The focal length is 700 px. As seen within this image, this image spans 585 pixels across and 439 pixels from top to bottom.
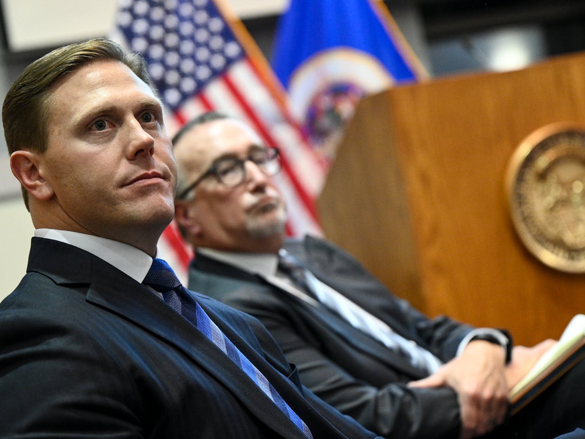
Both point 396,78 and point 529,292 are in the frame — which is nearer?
point 529,292

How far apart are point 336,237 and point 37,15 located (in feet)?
8.73

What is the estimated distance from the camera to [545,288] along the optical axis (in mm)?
2059

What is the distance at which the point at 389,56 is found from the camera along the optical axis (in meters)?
4.21

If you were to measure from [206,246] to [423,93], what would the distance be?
0.79 metres

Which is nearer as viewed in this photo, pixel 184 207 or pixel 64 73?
pixel 64 73

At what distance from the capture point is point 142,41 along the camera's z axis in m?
3.77

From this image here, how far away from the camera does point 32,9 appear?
4.50m

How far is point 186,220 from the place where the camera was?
213cm

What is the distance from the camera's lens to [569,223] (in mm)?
2061

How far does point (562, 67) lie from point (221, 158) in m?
1.09

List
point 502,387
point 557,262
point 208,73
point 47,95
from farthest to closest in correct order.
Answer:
1. point 208,73
2. point 557,262
3. point 502,387
4. point 47,95

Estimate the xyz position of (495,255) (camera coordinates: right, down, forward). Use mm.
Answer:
(598, 106, 2055)

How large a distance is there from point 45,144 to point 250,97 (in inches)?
114

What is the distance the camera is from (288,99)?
421 centimetres

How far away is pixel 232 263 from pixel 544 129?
1.01 meters

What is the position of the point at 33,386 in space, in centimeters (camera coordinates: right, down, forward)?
(-31, 20, 84)

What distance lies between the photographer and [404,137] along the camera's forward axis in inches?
80.6

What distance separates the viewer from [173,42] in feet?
12.7

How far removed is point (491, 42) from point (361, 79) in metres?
1.64

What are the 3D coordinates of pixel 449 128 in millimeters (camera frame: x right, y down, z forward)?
(467, -271, 2082)

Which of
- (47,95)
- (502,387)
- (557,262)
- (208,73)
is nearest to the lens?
(47,95)
